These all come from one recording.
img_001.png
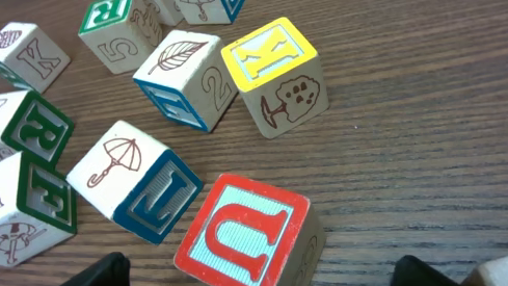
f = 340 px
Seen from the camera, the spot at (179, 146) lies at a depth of 0.155m.
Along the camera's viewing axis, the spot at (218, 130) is 0.153m out.
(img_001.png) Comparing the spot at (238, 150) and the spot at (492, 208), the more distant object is the spot at (238, 150).
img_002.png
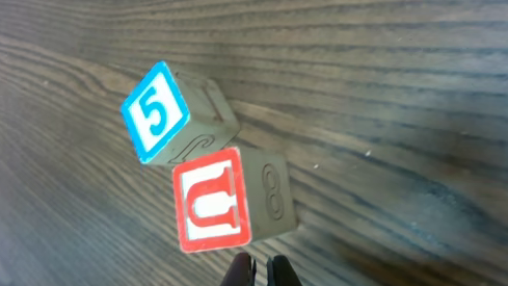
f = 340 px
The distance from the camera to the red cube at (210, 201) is 0.109m.
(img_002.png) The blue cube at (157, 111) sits 0.128m from the camera.
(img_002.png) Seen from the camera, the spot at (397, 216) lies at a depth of 0.105m.
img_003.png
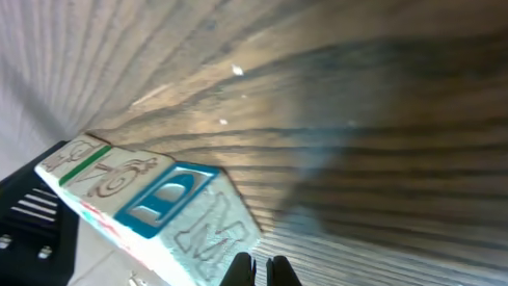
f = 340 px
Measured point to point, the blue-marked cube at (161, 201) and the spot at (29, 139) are 0.347m apart.
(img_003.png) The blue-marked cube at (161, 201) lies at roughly 0.106m from the camera.
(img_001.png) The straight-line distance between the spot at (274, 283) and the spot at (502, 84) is 0.111m.
